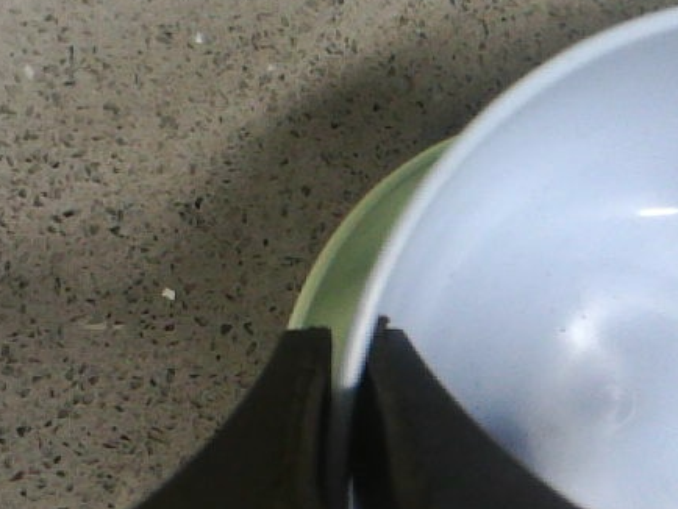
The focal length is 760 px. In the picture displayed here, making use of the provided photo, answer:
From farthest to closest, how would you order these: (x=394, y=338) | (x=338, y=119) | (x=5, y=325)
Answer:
(x=338, y=119), (x=5, y=325), (x=394, y=338)

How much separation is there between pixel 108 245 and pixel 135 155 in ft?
0.084

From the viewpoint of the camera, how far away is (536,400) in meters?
0.164

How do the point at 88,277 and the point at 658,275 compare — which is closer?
the point at 658,275

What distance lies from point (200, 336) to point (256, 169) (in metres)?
0.048

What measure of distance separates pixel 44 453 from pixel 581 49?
0.525 feet

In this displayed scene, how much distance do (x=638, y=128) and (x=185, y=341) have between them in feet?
0.411

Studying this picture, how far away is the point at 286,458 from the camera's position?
0.269 feet

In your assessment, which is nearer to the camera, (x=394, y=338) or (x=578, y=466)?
(x=394, y=338)

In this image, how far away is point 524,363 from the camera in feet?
0.533

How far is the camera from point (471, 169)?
0.437ft

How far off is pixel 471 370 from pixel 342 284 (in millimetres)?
51

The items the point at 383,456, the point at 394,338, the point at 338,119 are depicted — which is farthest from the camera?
the point at 338,119

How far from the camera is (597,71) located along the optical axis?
0.423 ft

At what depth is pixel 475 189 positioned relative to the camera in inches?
5.54

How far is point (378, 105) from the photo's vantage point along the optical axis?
0.222 meters

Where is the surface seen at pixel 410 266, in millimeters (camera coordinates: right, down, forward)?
(13, 2, 139)

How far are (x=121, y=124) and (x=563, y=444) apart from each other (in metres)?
0.137

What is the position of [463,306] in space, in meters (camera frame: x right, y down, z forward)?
(0.025, 0.010, 0.155)

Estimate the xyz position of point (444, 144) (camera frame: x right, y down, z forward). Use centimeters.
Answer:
(3.0, -3.1, 21.7)

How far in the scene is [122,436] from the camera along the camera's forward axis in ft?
0.665

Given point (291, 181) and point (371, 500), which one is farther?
point (291, 181)

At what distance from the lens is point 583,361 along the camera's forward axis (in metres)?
0.166
